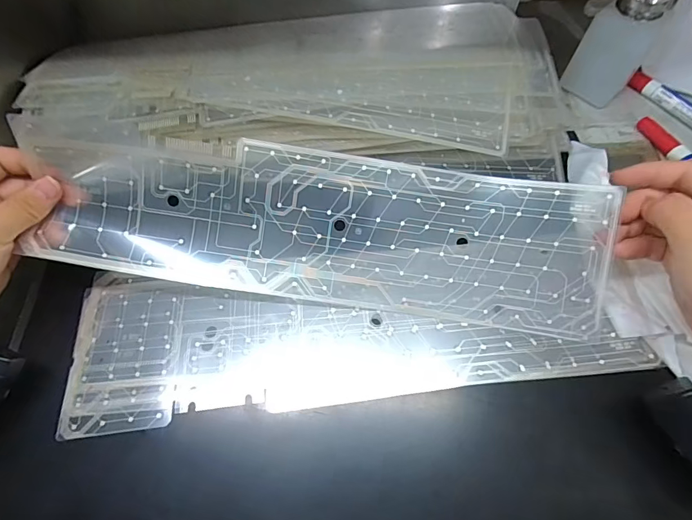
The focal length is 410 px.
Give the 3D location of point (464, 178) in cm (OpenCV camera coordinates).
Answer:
(9.0, -6.2, 30.8)

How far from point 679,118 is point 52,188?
56.3cm

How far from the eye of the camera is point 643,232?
289mm

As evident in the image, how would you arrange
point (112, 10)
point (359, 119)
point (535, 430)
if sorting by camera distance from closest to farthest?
point (535, 430)
point (359, 119)
point (112, 10)

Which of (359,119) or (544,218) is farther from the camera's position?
(359,119)

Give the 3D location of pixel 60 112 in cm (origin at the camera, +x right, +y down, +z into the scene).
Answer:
(-23.5, -12.1, 33.4)

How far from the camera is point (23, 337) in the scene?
1.012 ft

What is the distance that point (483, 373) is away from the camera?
287 mm

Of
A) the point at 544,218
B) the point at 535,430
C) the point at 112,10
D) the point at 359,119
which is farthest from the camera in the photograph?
the point at 112,10

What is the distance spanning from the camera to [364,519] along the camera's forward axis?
24.9 centimetres

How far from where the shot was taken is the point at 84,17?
42.2 centimetres

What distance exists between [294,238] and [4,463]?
0.796 feet

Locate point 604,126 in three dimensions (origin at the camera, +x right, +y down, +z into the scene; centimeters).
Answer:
(26.1, -13.5, 41.1)

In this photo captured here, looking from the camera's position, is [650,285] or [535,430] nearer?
[535,430]

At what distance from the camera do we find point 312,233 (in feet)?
1.016

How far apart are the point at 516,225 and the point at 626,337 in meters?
0.112

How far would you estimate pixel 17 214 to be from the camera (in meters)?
0.281

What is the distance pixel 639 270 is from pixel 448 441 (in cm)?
20.6

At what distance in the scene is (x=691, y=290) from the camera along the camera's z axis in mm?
245

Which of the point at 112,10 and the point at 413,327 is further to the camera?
the point at 112,10

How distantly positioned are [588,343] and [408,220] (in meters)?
0.158

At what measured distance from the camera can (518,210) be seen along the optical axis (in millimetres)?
303

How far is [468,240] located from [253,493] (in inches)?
8.95
